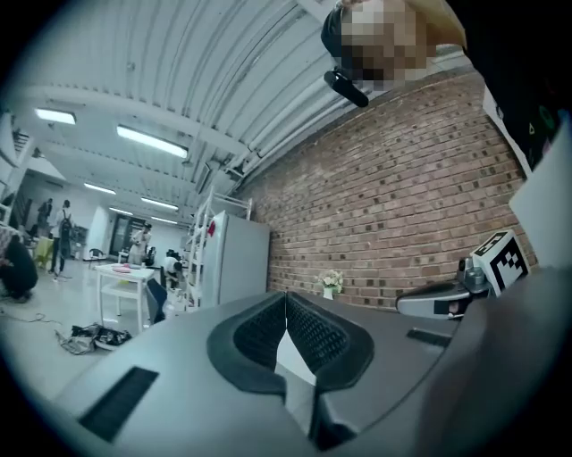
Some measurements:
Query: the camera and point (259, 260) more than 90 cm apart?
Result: Yep
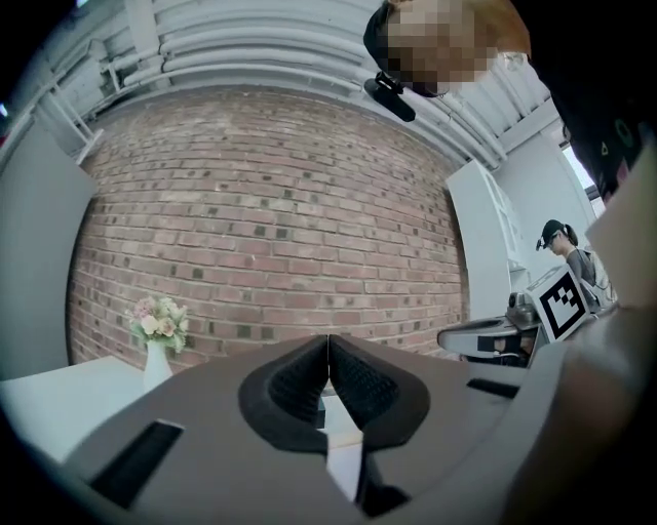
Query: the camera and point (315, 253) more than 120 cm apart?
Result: Nope
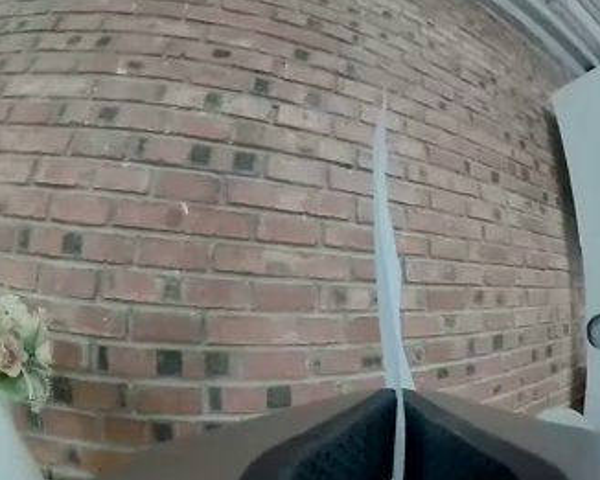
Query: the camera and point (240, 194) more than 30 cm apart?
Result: Yep
